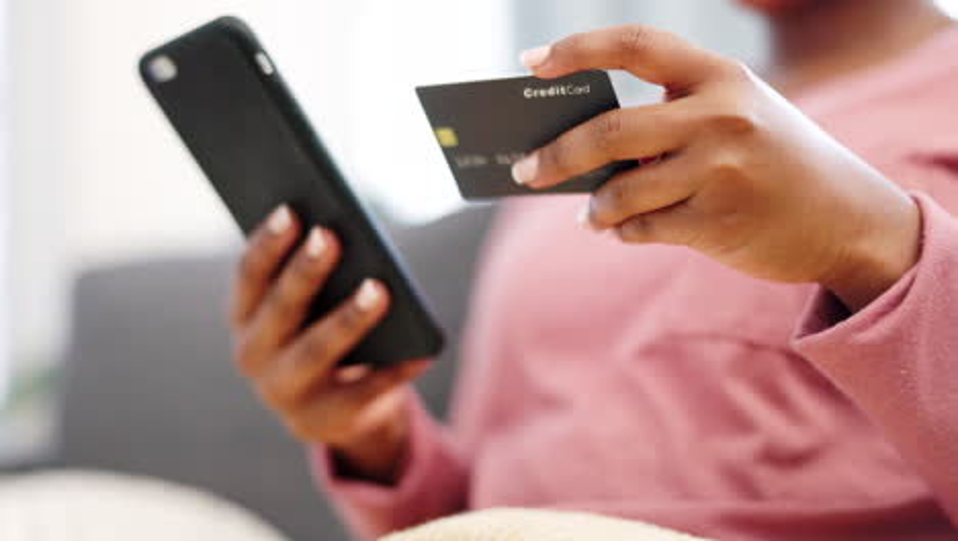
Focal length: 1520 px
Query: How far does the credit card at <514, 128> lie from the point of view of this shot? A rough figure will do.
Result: 55 cm
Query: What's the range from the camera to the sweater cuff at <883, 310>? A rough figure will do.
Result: 52 cm
